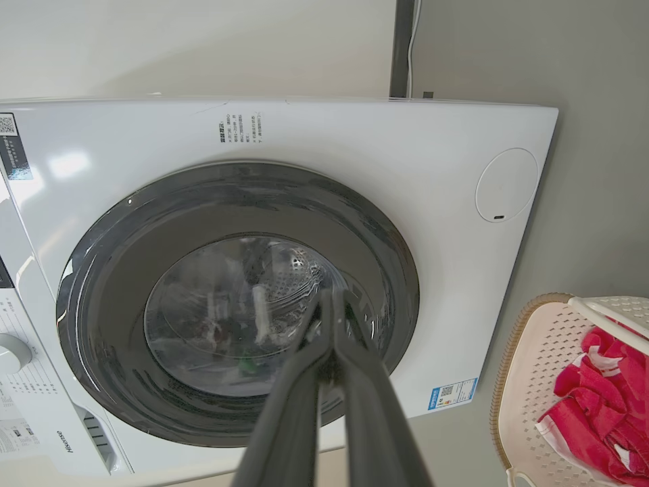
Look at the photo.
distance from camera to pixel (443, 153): 42.1 centimeters
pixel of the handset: handset not found
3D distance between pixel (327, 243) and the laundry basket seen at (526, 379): 32.2 centimeters
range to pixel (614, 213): 39.5 centimeters
